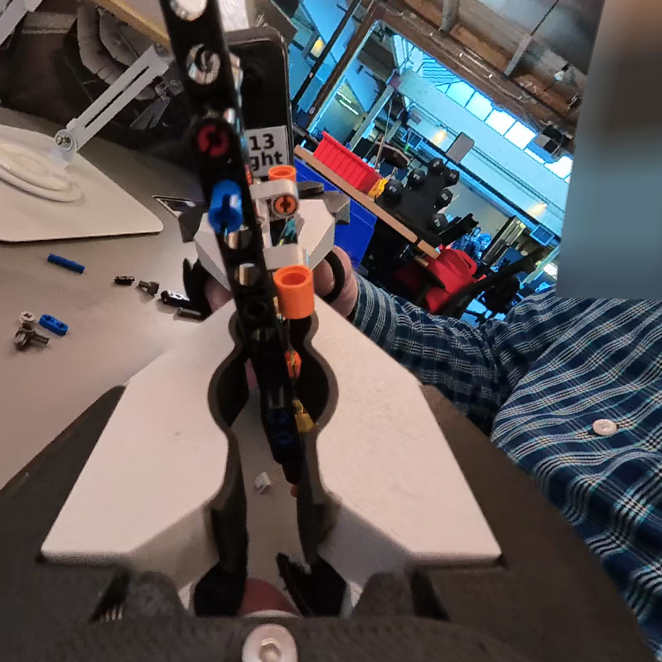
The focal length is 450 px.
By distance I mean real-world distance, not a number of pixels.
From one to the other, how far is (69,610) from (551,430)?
0.908ft

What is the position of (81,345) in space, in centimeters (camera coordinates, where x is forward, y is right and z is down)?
(24.0, -14.4, 0.9)

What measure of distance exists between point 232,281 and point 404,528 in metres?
0.059

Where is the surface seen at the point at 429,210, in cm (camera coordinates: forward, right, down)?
(203.1, 40.6, -51.4)

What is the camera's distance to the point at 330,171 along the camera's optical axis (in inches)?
74.96

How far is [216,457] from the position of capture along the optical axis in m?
0.075

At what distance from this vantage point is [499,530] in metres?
0.069

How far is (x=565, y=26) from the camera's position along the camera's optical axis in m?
3.884

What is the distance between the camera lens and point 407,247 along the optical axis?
198.0 cm

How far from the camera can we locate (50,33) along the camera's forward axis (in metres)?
0.437

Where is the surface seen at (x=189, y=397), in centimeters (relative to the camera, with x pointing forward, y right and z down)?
(8.7, -2.9, 1.4)

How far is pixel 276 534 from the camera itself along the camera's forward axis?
229mm

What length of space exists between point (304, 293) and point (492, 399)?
364mm

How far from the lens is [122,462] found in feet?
0.236

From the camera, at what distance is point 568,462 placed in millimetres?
247
